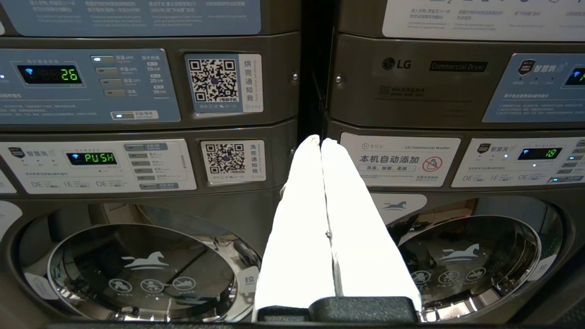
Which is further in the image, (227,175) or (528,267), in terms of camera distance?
(528,267)

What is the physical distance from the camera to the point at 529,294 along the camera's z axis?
2.753ft

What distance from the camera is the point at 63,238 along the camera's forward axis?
0.603 meters

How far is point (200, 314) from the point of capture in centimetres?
79.7

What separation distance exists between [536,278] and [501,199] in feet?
1.222

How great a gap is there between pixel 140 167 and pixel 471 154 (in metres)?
0.537

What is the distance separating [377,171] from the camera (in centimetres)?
51.4

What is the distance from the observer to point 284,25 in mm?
379

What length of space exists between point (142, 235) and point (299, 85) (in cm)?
44.1

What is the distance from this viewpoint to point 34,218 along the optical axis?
56.3 centimetres

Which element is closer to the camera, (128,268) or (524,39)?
(524,39)

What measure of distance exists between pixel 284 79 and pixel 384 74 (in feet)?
0.453

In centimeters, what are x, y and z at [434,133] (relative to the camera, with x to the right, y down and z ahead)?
(22.2, -5.3, 46.6)

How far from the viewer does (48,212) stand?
547 millimetres

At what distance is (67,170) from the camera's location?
474 mm

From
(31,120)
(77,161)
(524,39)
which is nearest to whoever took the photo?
(524,39)

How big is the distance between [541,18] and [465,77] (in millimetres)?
98

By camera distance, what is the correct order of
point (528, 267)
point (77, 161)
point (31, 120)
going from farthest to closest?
point (528, 267) → point (77, 161) → point (31, 120)

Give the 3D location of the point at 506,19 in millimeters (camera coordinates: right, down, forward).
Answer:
(259, -179, 362)

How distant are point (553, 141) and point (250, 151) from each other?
0.492m

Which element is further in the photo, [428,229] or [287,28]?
[428,229]

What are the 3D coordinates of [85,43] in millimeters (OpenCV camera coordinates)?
(-248, -148, 357)

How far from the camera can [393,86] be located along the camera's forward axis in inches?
16.45
